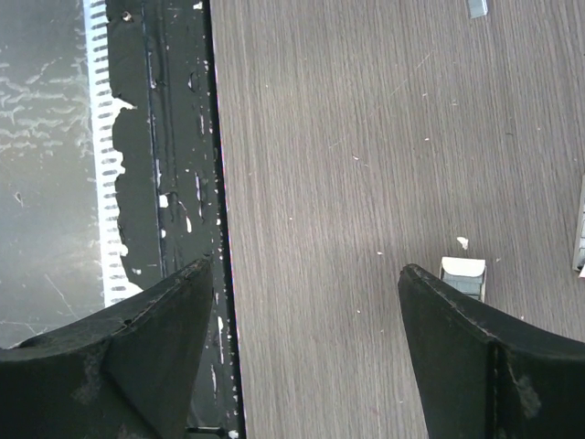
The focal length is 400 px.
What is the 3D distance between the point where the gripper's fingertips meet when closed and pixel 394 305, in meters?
0.178

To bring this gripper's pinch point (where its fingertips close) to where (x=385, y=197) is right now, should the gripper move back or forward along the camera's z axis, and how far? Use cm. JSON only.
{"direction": "forward", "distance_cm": 15.8}

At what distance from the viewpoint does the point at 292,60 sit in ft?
1.092

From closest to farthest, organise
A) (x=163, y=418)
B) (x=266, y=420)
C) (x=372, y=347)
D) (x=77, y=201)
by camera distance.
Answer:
(x=163, y=418) < (x=372, y=347) < (x=266, y=420) < (x=77, y=201)

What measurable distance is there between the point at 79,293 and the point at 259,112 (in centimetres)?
24.5

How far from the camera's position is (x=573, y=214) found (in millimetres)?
267

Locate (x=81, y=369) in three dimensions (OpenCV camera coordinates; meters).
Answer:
(-0.035, 0.025, 0.067)

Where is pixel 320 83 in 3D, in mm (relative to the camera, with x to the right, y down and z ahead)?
(23, -112, 325)

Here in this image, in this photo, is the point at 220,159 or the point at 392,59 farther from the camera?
the point at 220,159

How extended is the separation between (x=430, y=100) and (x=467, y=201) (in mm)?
83

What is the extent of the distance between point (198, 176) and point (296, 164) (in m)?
0.091

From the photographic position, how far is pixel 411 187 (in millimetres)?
301

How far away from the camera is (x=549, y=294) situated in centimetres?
27.1

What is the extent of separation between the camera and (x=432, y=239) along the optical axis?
296 mm

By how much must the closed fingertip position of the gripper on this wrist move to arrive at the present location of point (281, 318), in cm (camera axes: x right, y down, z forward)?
(-1.4, 6.3, 18.2)

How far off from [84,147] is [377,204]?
0.286 m

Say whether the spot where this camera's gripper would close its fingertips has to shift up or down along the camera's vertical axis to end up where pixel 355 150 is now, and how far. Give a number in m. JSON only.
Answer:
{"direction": "up", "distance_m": 0.075}

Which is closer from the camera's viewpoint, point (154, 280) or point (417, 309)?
point (417, 309)

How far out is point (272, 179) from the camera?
1.101 feet

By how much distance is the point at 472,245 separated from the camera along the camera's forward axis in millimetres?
287

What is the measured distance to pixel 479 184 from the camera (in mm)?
287

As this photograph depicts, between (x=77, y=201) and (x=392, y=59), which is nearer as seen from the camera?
(x=392, y=59)

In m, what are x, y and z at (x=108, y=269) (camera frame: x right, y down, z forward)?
(-0.173, 0.047, 0.380)

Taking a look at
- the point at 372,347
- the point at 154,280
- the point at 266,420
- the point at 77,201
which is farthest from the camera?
the point at 77,201

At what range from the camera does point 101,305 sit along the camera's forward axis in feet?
1.253

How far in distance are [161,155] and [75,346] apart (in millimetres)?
316

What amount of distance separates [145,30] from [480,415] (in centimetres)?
40.5
